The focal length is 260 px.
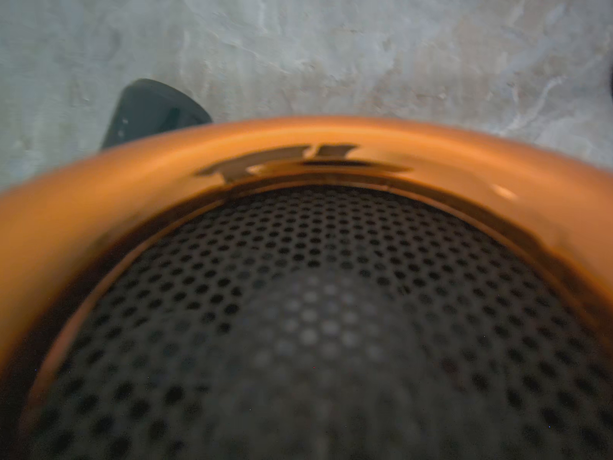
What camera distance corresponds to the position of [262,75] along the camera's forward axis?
0.878ft

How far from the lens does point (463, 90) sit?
0.904 ft

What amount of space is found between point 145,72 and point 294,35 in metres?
0.151

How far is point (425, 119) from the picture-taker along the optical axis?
271 mm

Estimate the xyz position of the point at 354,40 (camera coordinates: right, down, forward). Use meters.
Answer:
(0.051, -0.186, 0.275)

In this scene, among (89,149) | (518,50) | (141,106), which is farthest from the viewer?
(518,50)

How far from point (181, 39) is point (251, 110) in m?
0.095

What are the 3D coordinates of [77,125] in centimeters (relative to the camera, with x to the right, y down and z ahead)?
(-21.4, -9.2, 25.6)

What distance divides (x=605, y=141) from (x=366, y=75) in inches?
11.15

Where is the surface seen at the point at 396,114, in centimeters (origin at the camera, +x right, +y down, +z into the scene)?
(9.5, -11.3, 27.0)

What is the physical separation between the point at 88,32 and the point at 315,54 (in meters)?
0.219

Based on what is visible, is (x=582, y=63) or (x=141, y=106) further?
(x=582, y=63)

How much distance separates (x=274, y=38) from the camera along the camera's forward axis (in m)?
0.272

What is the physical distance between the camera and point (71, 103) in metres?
0.258

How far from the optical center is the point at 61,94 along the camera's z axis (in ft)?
0.848

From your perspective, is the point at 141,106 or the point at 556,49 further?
the point at 556,49

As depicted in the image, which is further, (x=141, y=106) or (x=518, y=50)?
(x=518, y=50)

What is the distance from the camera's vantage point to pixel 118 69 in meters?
0.263

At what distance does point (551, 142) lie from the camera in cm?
27.5

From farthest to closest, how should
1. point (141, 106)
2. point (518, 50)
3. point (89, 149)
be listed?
point (518, 50) > point (89, 149) > point (141, 106)

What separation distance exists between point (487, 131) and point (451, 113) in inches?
1.76

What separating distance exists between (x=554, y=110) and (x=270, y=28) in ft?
1.055

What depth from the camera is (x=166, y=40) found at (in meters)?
0.267
